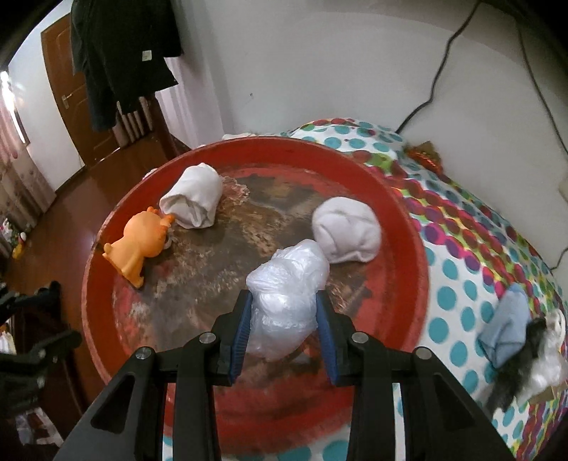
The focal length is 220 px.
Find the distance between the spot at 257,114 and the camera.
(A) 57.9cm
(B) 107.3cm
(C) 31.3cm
(A)

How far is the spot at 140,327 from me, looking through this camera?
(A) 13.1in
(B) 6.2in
(B)

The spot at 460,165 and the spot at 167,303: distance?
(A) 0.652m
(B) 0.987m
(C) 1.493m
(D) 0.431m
(D)

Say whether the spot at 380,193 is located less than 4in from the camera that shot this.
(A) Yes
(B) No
(B)

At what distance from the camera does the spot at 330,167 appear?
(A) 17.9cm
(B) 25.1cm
(B)

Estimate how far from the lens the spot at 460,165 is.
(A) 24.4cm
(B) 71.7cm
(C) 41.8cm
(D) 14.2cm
(A)

